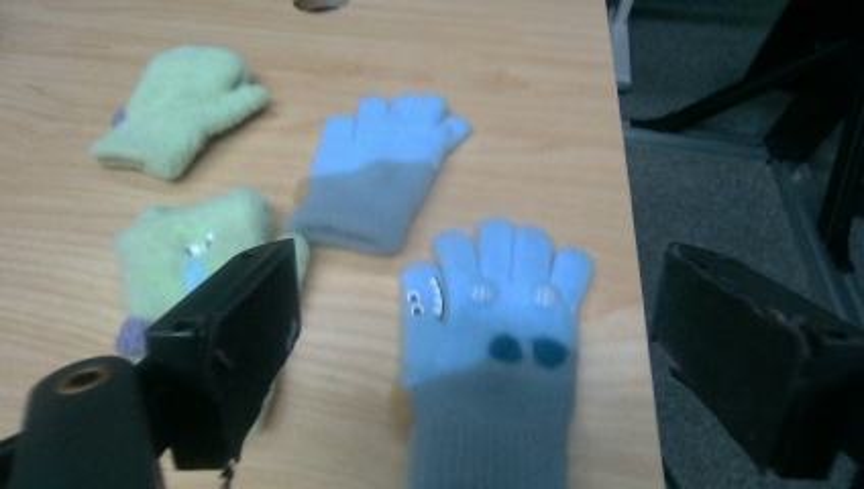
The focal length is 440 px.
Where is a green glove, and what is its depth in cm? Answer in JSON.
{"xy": [196, 96], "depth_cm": 27.2}
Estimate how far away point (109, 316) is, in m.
0.20
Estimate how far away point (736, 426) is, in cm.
6.9
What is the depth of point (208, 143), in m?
0.28
